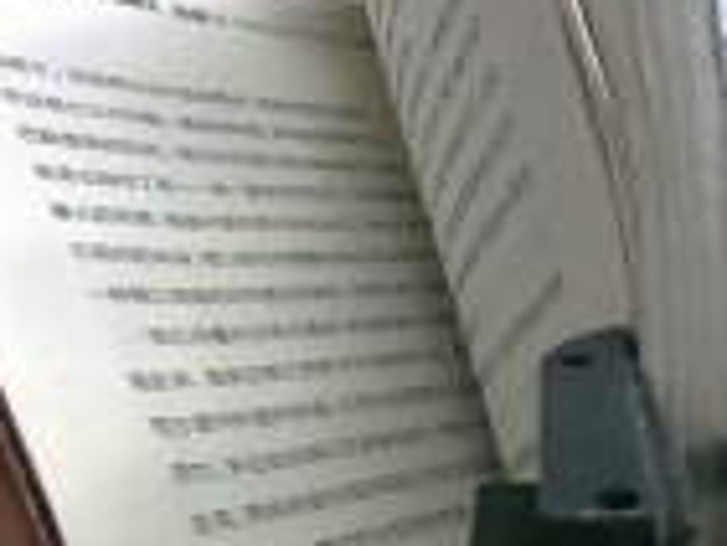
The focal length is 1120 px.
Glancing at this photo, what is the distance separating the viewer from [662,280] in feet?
0.32

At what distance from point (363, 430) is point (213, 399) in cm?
2.1

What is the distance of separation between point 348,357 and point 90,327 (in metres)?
0.04

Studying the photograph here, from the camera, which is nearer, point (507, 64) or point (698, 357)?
point (698, 357)

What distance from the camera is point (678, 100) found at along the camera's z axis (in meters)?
0.10

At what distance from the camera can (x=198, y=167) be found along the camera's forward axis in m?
0.17

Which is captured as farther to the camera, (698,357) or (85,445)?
(85,445)

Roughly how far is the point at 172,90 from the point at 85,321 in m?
0.05

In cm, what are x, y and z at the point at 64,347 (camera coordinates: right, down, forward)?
(-3.4, 0.9, 13.9)

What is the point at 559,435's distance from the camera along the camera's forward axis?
8.7 centimetres

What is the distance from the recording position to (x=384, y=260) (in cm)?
17.9

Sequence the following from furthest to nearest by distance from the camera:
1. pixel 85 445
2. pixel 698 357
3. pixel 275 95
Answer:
pixel 275 95, pixel 85 445, pixel 698 357

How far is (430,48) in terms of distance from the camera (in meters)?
0.17

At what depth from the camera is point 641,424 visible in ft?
0.29

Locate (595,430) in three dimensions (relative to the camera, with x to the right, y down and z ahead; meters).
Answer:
(0.019, 0.013, 0.087)

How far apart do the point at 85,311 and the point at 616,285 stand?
67mm

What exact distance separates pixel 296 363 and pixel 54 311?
32mm

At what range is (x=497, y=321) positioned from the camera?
0.16 meters

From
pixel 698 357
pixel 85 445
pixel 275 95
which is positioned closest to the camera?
pixel 698 357

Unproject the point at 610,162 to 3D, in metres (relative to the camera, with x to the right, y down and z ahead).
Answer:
(0.024, -0.011, 0.109)

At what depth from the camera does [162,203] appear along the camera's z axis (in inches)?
6.47

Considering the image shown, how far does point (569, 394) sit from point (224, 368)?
66 mm
